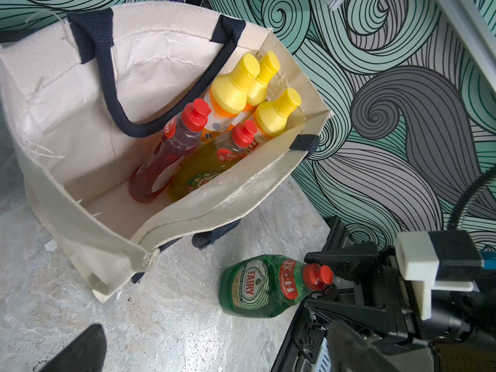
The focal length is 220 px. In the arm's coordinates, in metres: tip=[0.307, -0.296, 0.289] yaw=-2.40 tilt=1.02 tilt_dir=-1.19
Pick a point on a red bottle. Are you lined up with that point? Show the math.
Red bottle: pixel (150, 179)
Going straight down, the gripper lands at: (118, 323)
Error right in the image: about 0.002 m
Error up in the image: about 0.181 m
Image right, in the arm's axes = (cos(yaw), sin(yaw)) = (cos(-2.40), sin(-2.40)) = (-0.737, -0.675)
Image up, in the arm's axes = (-sin(yaw), cos(yaw)) = (0.675, -0.737)
Move = error right * image right + error up * image up = 0.002 * (-0.737, -0.675) + 0.181 * (0.675, -0.737) = (0.121, -0.135) m
New position = tip + move = (0.307, -0.296) + (0.121, -0.135) = (0.428, -0.431) m
Length of the move = sqrt(0.121^2 + (-0.135)^2) = 0.181 m
Lined up (within 0.02 m)? 0.181 >= 0.02, so no
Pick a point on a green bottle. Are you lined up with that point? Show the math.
Green bottle: pixel (267, 282)
Going straight down, the gripper lands at: (118, 323)
Error right in the image: about 0.183 m
Error up in the image: about 0.050 m
Image right, in the arm's axes = (cos(yaw), sin(yaw)) = (cos(-2.40), sin(-2.40)) = (-0.737, -0.675)
Image up, in the arm's axes = (-sin(yaw), cos(yaw)) = (0.675, -0.737)
Move = error right * image right + error up * image up = 0.183 * (-0.737, -0.675) + 0.050 * (0.675, -0.737) = (-0.101, -0.160) m
New position = tip + move = (0.307, -0.296) + (-0.101, -0.160) = (0.206, -0.456) m
Length of the move = sqrt((-0.101)^2 + (-0.160)^2) = 0.189 m
Lined up (within 0.02 m)? 0.189 >= 0.02, so no
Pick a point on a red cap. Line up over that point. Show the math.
Red cap: pixel (197, 110)
Going straight down, the gripper lands at: (118, 323)
Error right in the image: about 0.021 m
Error up in the image: about 0.208 m
Image right, in the arm's axes = (cos(yaw), sin(yaw)) = (cos(-2.40), sin(-2.40)) = (-0.737, -0.675)
Image up, in the arm's axes = (-sin(yaw), cos(yaw)) = (0.675, -0.737)
Move = error right * image right + error up * image up = 0.021 * (-0.737, -0.675) + 0.208 * (0.675, -0.737) = (0.125, -0.167) m
New position = tip + move = (0.307, -0.296) + (0.125, -0.167) = (0.432, -0.463) m
Length of the move = sqrt(0.125^2 + (-0.167)^2) = 0.209 m
Already lined up (within 0.02 m)? 0.209 >= 0.02, so no
